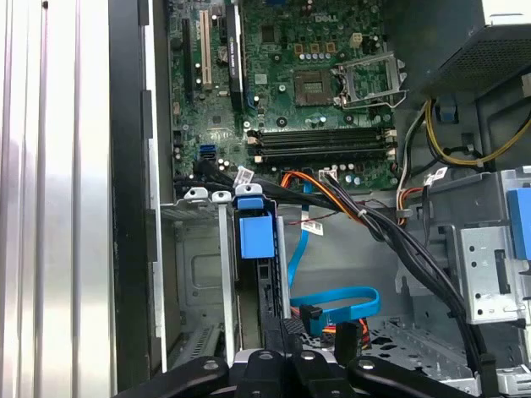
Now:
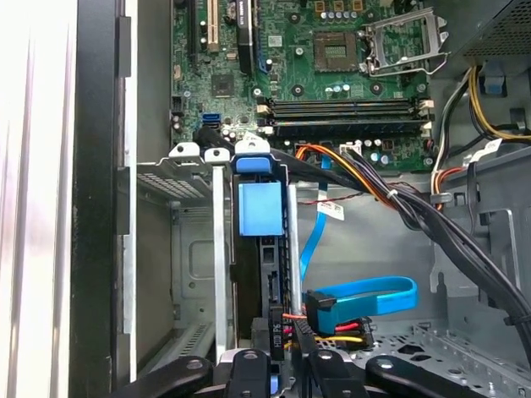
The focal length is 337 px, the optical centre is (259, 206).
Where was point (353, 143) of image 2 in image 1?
[329, 168]
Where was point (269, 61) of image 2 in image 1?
[256, 98]
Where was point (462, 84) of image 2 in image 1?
[420, 113]
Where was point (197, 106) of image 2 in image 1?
[194, 138]
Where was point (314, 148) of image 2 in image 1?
[297, 175]
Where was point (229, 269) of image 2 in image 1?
[234, 285]
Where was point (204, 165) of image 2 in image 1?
[211, 203]
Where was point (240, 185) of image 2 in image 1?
[240, 219]
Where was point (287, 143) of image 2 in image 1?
[273, 169]
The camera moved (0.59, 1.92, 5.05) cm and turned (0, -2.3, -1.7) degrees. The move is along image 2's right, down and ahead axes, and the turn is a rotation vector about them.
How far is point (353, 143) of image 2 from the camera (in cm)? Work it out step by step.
Match in image 1: (329, 168)
Lens distortion: small
Corrected for the turn = (329, 168) rotated by (0, 2.3, 1.7) degrees = (344, 170)
Shift in y = 170 - 143 = 27 px
Pixels from centre = 170 - 206 = -36 px
Depth = (focal length * move down - pixels from centre * move ahead) / shift = (337 * 1.92 - (-36) * 5.05) / 27 = (647.04 - (-181.8)) / 27 = 828.84 / 27 = 30.7 cm
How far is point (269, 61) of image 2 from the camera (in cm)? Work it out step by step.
Match in image 1: (256, 98)
Lens distortion: small
Corrected for the turn = (256, 98) rotated by (0, 2.3, 1.7) degrees = (273, 98)
Shift in y = 98 - 61 = 37 px
Pixels from centre = 98 - 206 = -108 px
Depth = (focal length * move down - pixels from centre * move ahead) / shift = (337 * 1.92 - (-108) * 5.05) / 37 = (647.04 - (-545.4)) / 37 = 1192.44 / 37 = 32.2 cm
